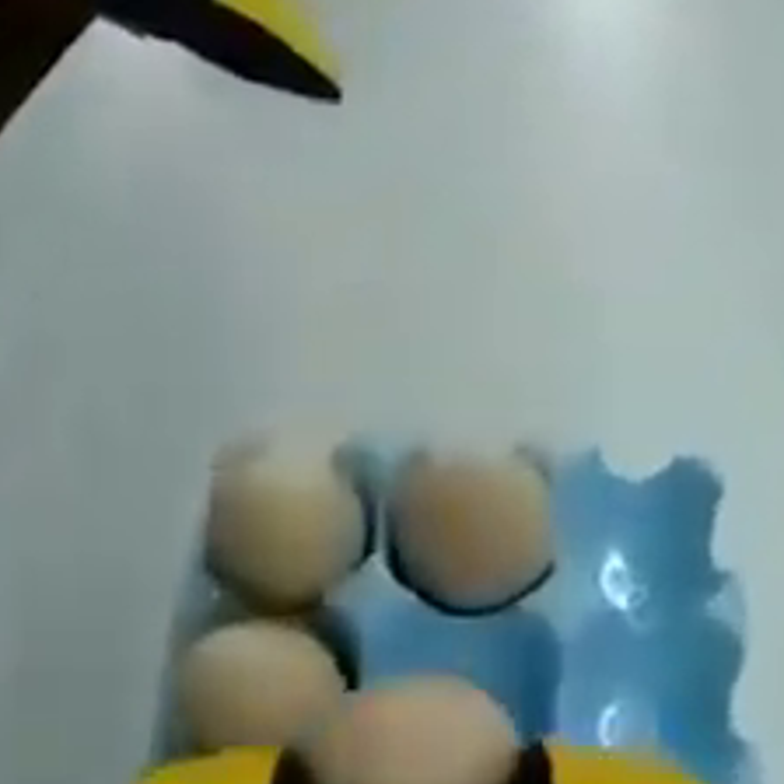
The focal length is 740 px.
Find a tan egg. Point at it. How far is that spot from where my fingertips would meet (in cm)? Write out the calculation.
Where the fingertips would meet: at (472, 702), depth ≈ 12.8 cm
Tan egg: at (467, 519), depth ≈ 17.6 cm
Ahead = object depth − fingertip depth = 17.6 − 12.8 = 4.8 cm
Right of the fingertips ≈ 0.2 cm
Down from the fingertips ≈ -2.7 cm
Total distance = √(ahead² + right² + down²) = √(4.8² + 0.2² + (-2.7)²) = 5.5 cm
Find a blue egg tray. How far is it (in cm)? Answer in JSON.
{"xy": [624, 652], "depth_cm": 17.7}
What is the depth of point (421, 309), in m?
0.28
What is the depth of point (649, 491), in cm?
20.7
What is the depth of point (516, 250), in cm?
30.2
